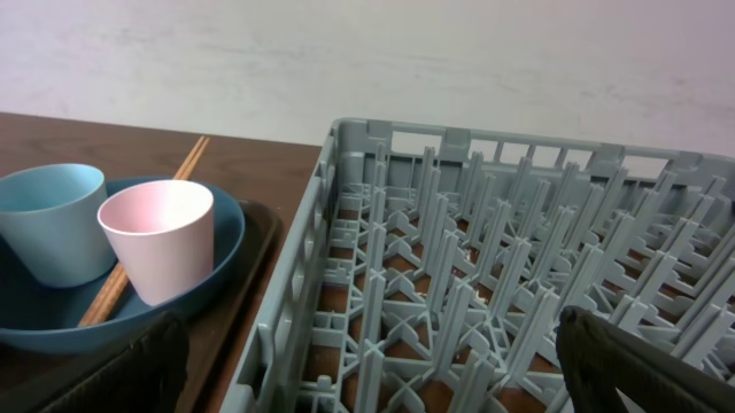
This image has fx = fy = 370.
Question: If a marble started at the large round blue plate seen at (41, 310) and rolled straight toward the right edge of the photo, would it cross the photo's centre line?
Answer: yes

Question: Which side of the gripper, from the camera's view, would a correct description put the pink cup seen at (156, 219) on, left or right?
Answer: left

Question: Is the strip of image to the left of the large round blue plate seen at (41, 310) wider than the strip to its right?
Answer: no

